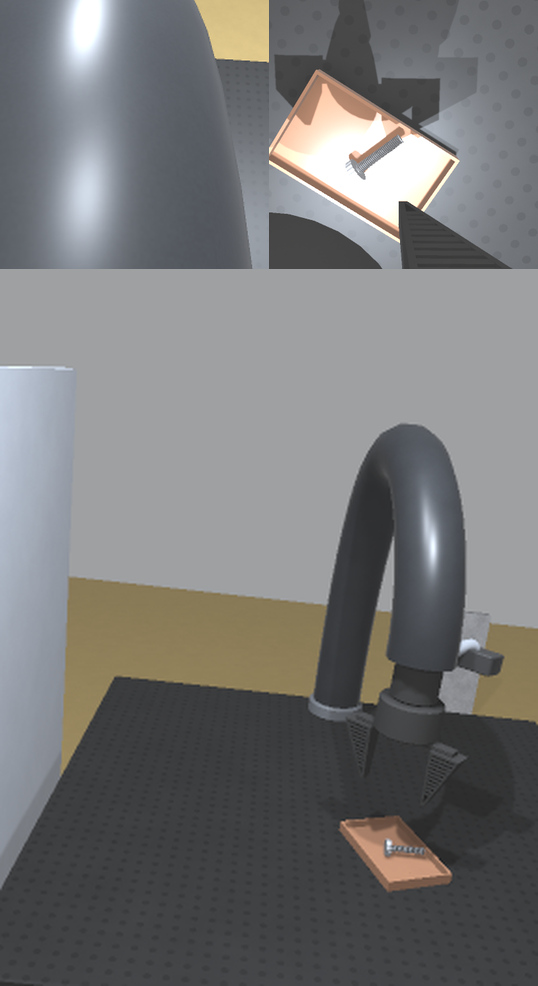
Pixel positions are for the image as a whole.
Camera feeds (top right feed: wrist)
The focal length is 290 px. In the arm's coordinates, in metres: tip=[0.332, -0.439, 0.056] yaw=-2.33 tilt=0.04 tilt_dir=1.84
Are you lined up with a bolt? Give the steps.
Bolt: at (360, 167)
Where the gripper would land: (347, 160)
Gap right in the picture ≈ 0.012 m
Gap up in the picture ≈ -0.001 m
Picture right, in the arm's axes = (cos(yaw), sin(yaw)) = (cos(-2.33), sin(-2.33)) = (-0.688, -0.725)
Picture up, in the arm's axes = (-sin(yaw), cos(yaw)) = (0.725, -0.688)
Move = gap right × picture right + gap up × picture up = 0.012 × (-0.688, -0.725) + (-0.001) × (0.725, -0.688) = (-0.009, -0.008) m
Target = tip + move = (0.332, -0.439) + (-0.009, -0.008) = (0.323, -0.447) m
Distance to move = √((-0.009)² + (-0.008)²) = 0.012 m
Lined up (within 0.02 m)? 0.012 < 0.02, so yes
